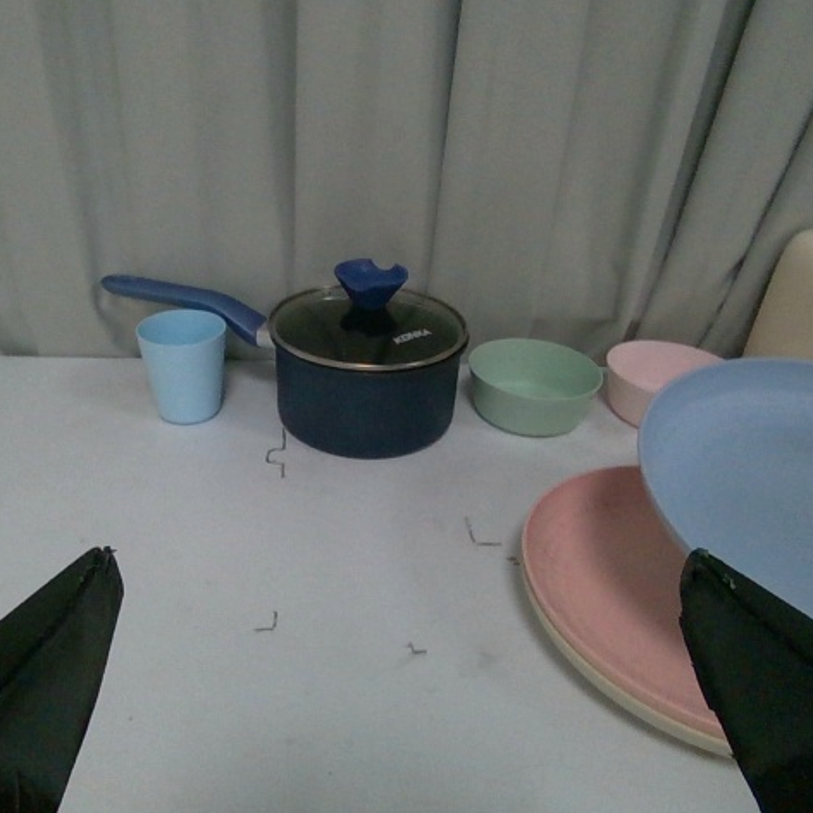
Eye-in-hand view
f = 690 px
How far would the fingers have to move in a straight line to touch the pink plate at x=601, y=558? In cm, please.
=> 40.2
How far apart sideways are the gripper tips and the blue plate at x=755, y=446, and in what direction? In cm, please.
=> 25.3 to the right
how far forward along the gripper's pointing direction is the blue plate at x=755, y=446 relative to the finger tips
In cm, please.
=> 26.8
